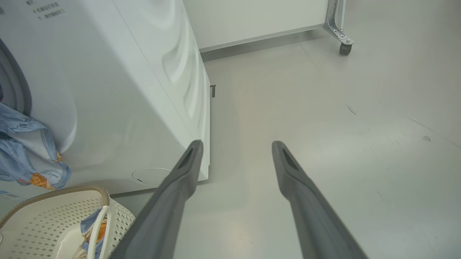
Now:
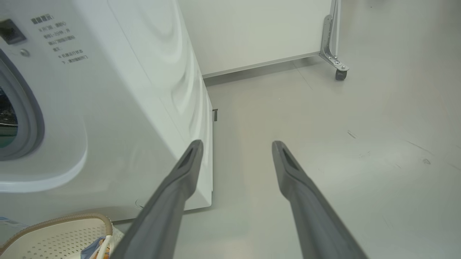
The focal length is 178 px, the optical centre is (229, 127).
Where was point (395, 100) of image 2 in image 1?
[401, 76]
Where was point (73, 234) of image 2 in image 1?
[72, 206]
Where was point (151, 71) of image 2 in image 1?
[138, 34]
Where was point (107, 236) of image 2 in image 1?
[104, 207]
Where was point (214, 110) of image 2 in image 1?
[212, 86]
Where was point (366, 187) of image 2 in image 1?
[364, 163]
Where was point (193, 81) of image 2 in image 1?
[187, 53]
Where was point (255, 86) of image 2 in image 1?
[255, 61]
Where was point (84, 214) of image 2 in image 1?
[81, 187]
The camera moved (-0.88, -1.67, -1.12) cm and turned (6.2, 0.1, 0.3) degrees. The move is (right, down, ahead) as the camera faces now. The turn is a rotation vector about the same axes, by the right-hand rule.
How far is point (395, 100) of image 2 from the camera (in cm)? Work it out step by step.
In image 1: (401, 76)
Lens distortion: too large to triangulate
Estimated depth ≈ 61.3 cm
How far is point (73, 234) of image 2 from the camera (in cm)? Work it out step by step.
In image 1: (72, 206)
Lens distortion: too large to triangulate
Estimated depth ≈ 39.1 cm
